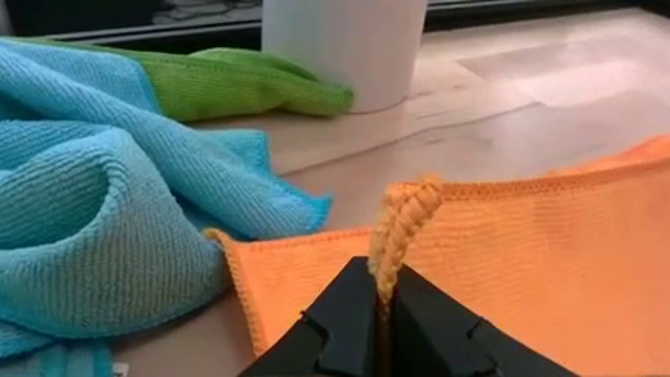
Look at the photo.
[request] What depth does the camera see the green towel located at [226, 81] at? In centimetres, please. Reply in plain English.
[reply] In this image, the depth of the green towel located at [226, 81] is roughly 25.7 cm.
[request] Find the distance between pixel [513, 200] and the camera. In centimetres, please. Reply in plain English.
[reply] The range from the camera to pixel [513, 200] is 21.3 cm.
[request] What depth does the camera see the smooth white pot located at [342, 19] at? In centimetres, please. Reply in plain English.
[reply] The estimated depth of the smooth white pot located at [342, 19] from the camera is 26.2 cm.
